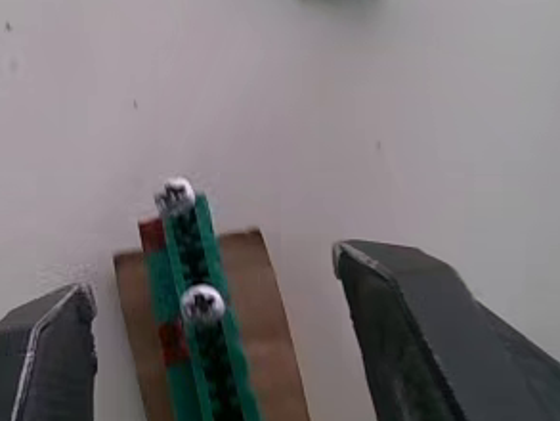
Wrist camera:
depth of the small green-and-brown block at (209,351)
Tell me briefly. Depth: 10.5 centimetres.
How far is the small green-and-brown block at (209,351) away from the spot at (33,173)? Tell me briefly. About 5.4 centimetres apart.
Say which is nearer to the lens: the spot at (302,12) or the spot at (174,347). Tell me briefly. The spot at (174,347) is in front.
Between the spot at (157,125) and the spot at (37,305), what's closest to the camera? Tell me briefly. Looks like the spot at (37,305).
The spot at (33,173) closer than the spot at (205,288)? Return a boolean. False
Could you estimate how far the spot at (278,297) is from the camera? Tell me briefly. Depth: 12.1 centimetres.
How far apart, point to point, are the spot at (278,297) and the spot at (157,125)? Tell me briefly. Looks like 4.4 centimetres.
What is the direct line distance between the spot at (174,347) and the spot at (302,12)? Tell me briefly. About 8.2 centimetres apart.
